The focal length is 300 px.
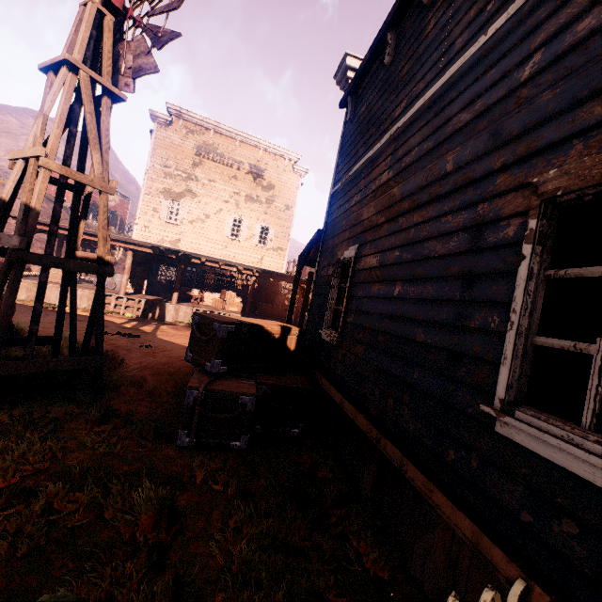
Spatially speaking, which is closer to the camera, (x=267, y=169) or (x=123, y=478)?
(x=123, y=478)

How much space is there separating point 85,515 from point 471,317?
401 cm

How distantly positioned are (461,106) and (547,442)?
3.05 m

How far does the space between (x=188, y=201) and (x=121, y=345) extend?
13.3 meters

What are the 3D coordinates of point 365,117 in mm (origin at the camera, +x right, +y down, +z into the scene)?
(1269, -3623, 5930)

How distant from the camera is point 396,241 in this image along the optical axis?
3.79 metres

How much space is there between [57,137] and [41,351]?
4.46 metres

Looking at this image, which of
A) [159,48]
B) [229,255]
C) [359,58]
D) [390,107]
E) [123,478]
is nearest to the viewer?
[123,478]

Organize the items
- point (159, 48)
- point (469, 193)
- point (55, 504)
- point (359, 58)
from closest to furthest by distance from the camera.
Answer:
1. point (469, 193)
2. point (55, 504)
3. point (159, 48)
4. point (359, 58)

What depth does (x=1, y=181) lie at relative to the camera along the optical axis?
91.3ft

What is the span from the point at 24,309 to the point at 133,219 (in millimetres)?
64378

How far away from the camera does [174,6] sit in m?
5.15

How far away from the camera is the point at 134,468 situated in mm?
3578

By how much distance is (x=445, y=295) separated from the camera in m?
2.72

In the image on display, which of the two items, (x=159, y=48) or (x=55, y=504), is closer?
(x=55, y=504)

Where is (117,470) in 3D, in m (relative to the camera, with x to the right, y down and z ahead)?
(-2.14, 1.97, 3.50)

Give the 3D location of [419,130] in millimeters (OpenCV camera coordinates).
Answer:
(1481, -2141, 3775)

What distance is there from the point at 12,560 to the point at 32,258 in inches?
149

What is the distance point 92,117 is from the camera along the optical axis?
5035 mm

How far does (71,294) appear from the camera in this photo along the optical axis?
5.98 metres

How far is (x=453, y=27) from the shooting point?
3434 mm

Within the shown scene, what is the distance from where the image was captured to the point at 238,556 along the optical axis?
2.62 m

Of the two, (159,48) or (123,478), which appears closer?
(123,478)
